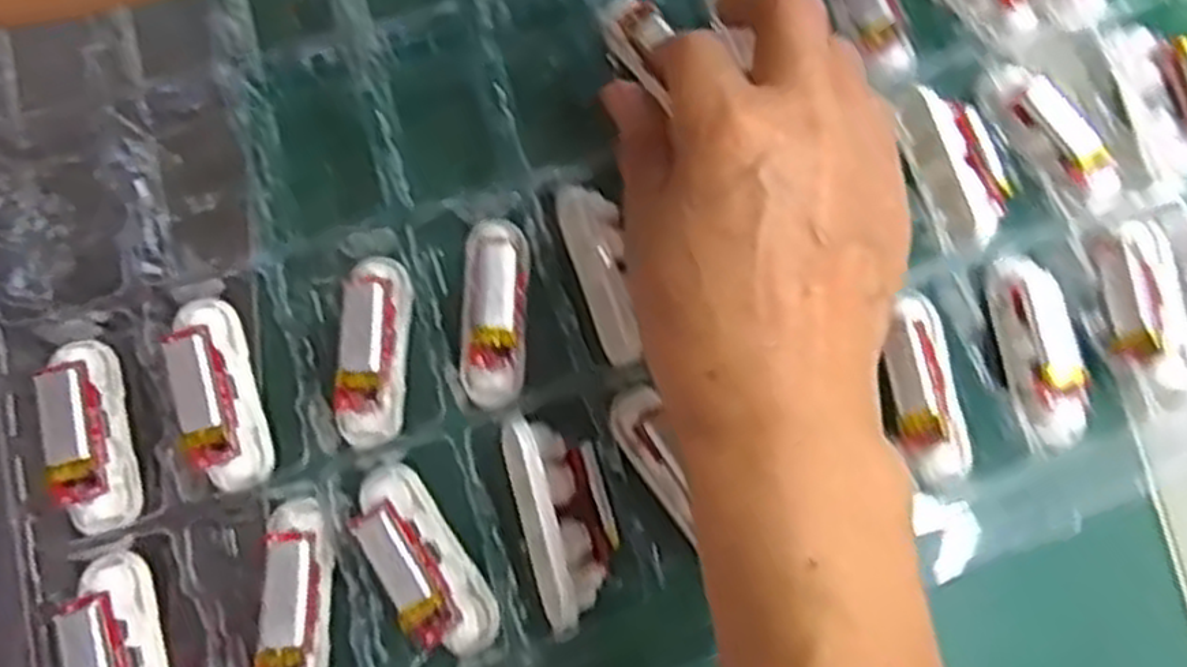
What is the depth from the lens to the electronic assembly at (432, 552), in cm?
29.8
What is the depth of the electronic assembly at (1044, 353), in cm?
32.5
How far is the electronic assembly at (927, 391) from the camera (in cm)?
32.1
